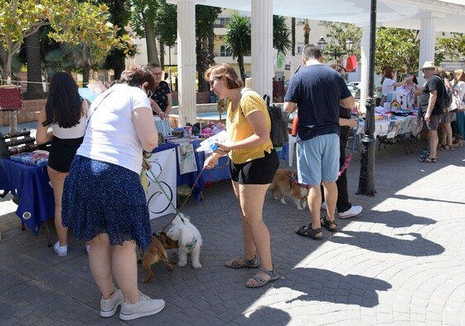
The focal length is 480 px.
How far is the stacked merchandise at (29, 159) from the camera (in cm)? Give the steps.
Edges: (10, 156), (48, 160)
Physical span: about 39.9 cm
Span in the image = sqrt((48 - 10)^2 + (160 - 156)^2) = 38 px
Depth = focal length * physical span / span in the image = 480 * 39.9 / 38 = 504.0 cm
